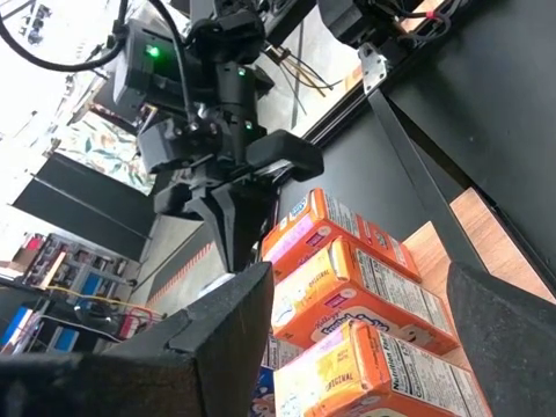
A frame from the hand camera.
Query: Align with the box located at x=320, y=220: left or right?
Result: left
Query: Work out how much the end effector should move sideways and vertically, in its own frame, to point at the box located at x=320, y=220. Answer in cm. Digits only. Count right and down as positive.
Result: (-1.6, 4.6)
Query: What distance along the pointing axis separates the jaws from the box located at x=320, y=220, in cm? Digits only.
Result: 16.4
